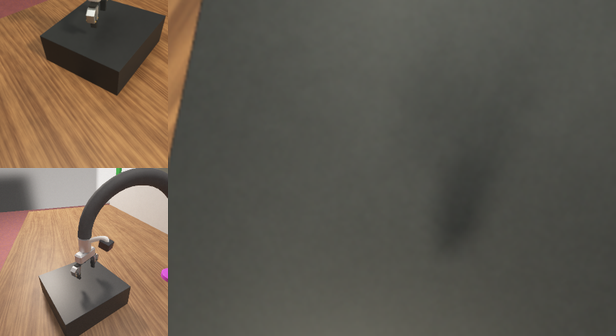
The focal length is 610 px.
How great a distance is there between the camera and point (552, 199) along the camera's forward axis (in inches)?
5.65

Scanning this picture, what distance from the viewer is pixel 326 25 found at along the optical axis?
149 millimetres

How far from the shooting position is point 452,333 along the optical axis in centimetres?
15.3

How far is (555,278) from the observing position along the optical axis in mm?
146

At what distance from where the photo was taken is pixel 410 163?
15.0 cm
